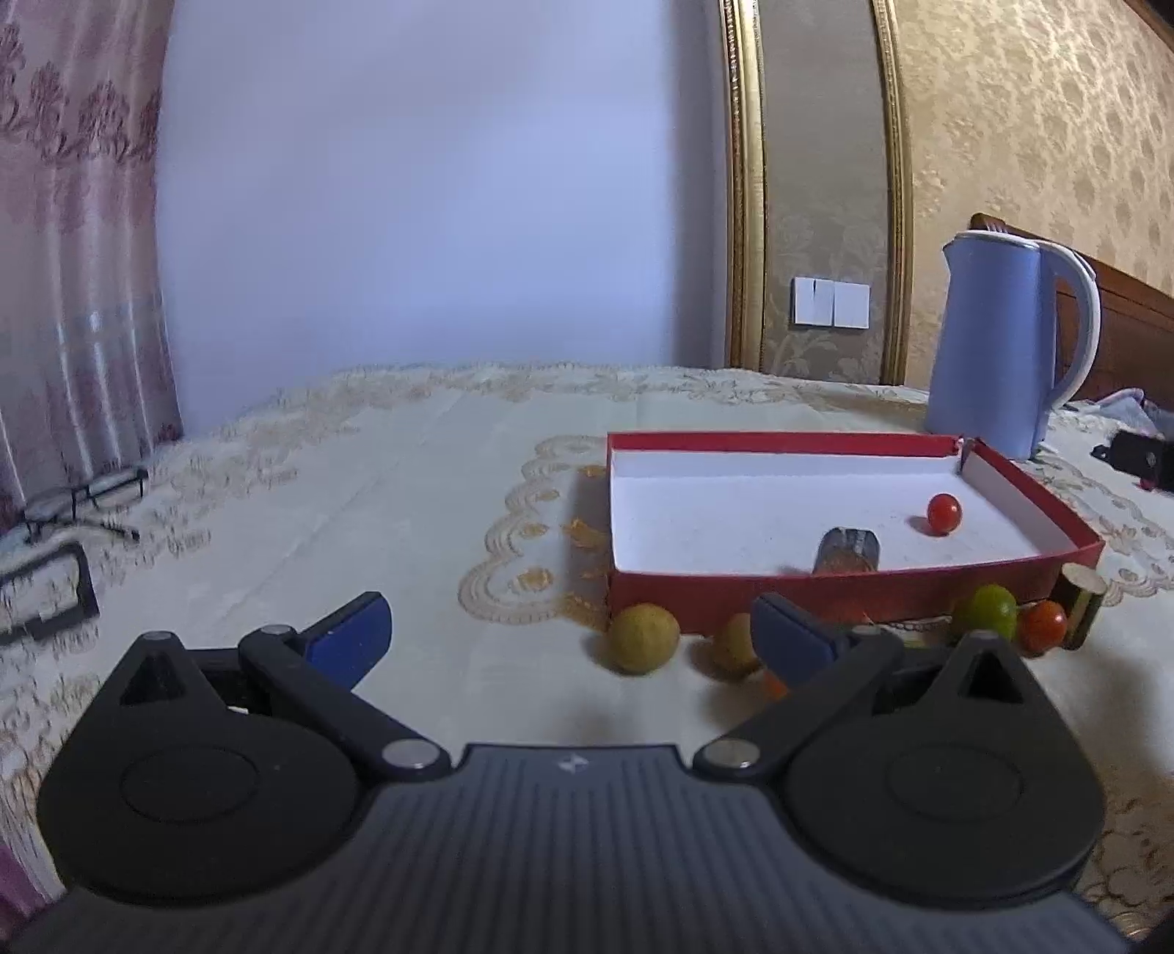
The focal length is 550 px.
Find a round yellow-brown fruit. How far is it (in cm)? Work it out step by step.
Pixel: (642, 634)
Edge pixels: (607, 638), (679, 638)
Span in pixels = 679 - 607 = 72 px
True span ≈ 3.0 cm
Distance = focal length * true span / span in pixels = 550 * 3.0 / 72 = 22.9 cm
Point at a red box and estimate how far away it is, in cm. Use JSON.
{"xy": [703, 538], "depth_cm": 32.4}
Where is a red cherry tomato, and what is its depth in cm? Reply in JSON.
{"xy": [943, 511], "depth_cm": 30.6}
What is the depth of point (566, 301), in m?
1.04
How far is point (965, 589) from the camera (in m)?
0.22
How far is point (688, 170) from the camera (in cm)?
95.7
